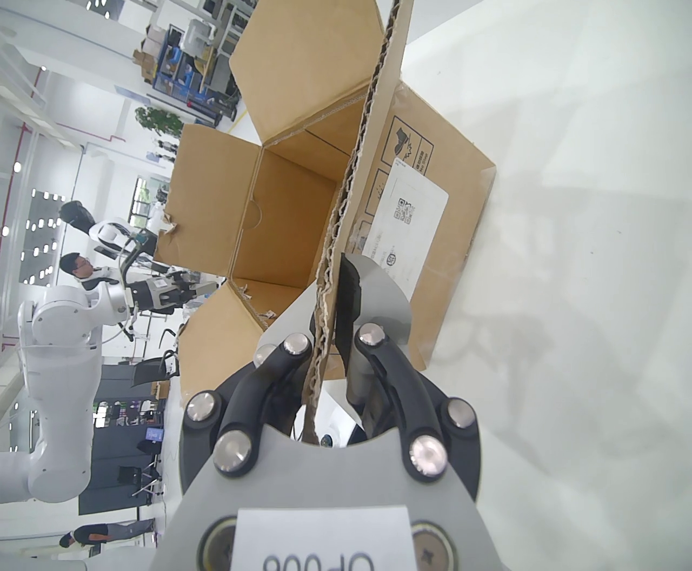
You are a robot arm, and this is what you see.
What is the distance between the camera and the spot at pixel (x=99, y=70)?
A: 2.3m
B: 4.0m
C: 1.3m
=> B
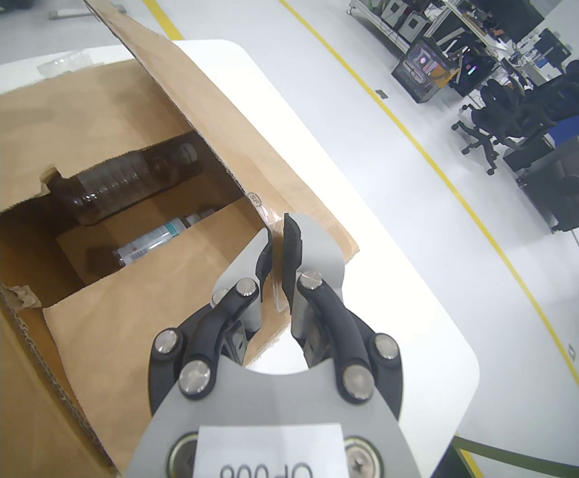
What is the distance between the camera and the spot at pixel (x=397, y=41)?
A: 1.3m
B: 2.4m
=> B
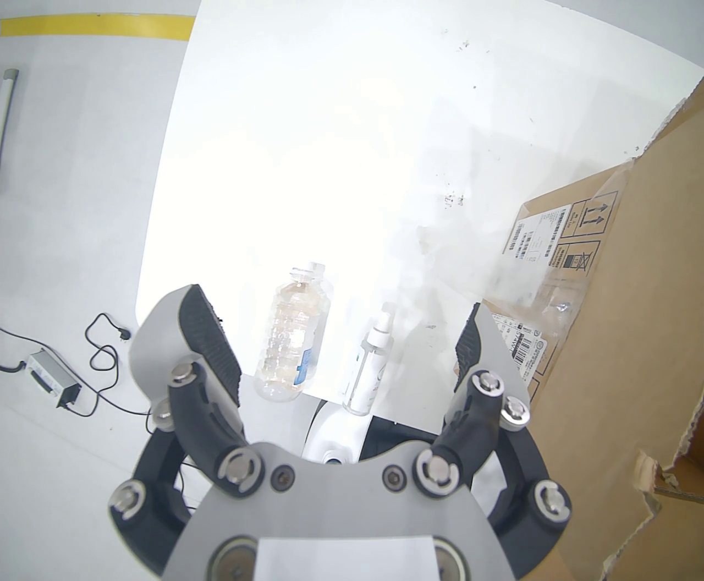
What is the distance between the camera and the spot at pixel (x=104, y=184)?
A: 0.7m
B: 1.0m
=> B
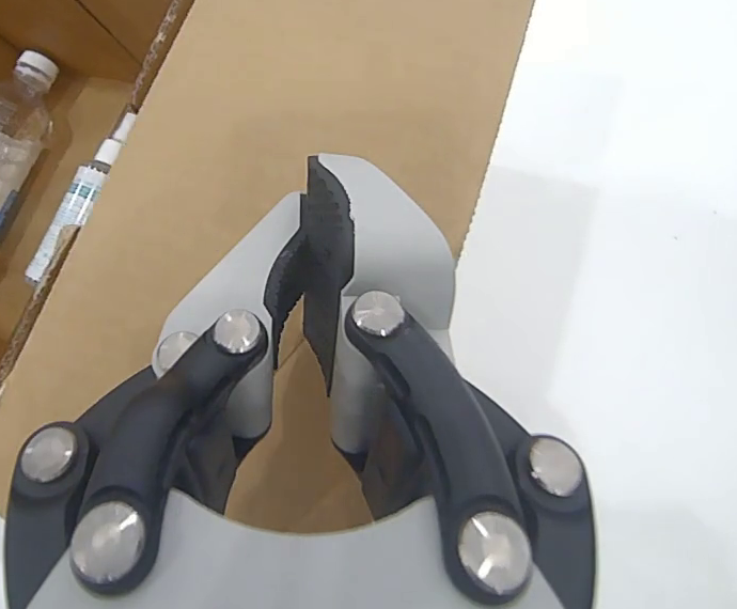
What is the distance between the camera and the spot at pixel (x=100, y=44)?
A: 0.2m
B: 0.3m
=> B
